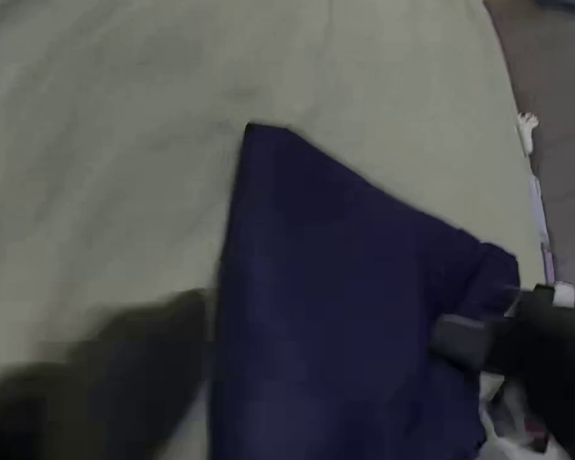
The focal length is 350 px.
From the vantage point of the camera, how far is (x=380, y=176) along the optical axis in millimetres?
314

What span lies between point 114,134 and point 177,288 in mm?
85

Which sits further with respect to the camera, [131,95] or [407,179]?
[407,179]

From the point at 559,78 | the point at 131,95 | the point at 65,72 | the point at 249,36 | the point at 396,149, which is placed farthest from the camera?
the point at 559,78

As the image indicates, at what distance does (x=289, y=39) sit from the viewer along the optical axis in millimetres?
259

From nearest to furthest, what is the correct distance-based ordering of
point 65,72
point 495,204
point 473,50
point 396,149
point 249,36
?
point 65,72, point 249,36, point 396,149, point 495,204, point 473,50

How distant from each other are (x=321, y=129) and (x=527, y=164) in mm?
789

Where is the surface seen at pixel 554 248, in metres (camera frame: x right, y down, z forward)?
(0.674, 0.085, 0.744)

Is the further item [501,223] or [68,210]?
[501,223]

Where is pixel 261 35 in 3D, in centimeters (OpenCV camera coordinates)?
(-2.4, -14.4, 24.1)

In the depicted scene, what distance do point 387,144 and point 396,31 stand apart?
0.610 feet

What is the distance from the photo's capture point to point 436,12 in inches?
20.65

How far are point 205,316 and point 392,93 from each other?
0.300m

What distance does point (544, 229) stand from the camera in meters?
0.756

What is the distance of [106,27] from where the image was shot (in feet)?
0.546

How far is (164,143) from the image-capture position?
0.618 feet

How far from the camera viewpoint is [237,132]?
0.721 feet

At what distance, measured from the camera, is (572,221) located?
0.708 meters

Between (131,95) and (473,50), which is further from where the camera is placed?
(473,50)

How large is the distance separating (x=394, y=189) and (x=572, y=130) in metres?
0.777

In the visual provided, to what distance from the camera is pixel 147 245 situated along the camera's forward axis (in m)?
0.179

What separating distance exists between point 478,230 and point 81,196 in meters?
0.473

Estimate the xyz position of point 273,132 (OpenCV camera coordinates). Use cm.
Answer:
(-1.1, -6.5, 23.5)
